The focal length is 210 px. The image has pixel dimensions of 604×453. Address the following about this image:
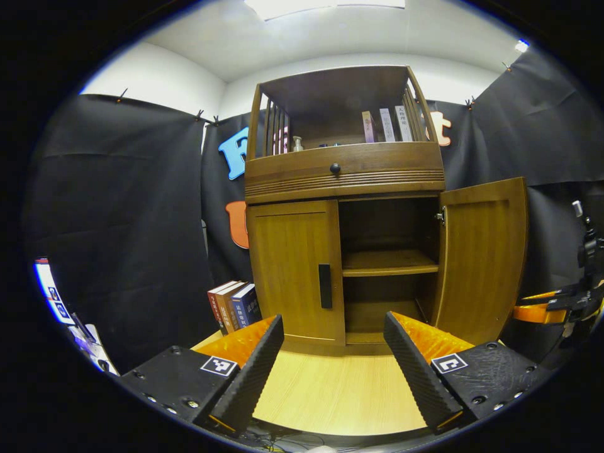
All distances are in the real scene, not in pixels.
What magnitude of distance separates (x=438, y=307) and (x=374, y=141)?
24.91 inches

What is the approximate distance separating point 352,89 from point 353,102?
0.301 ft

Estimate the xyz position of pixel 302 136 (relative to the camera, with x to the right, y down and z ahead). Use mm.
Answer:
(-14, -474, 858)

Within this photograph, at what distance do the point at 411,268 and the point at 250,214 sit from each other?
0.464 m

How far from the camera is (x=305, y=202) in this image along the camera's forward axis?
0.502 metres

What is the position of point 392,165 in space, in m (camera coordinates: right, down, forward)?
(0.211, -0.169, 0.423)

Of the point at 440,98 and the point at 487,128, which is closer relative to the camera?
the point at 487,128

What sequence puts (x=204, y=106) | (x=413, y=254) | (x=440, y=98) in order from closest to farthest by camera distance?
(x=413, y=254) < (x=440, y=98) < (x=204, y=106)

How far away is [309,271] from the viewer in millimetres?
517

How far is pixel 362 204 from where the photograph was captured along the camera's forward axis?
78.3cm

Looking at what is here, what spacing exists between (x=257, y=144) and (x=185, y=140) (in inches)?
18.11

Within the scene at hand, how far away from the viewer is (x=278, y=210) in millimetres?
526

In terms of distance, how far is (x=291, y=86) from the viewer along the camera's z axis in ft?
1.883

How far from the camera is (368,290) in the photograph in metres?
0.811

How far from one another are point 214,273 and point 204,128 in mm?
1057

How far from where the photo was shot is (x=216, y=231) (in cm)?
109.9

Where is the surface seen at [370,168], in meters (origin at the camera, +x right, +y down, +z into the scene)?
(0.160, -0.158, 0.442)

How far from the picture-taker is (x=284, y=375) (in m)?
0.455

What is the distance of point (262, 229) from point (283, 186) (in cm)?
14.3

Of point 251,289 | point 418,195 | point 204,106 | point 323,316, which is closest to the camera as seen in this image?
point 418,195

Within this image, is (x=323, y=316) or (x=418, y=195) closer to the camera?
(x=418, y=195)

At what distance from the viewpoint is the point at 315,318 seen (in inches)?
20.81
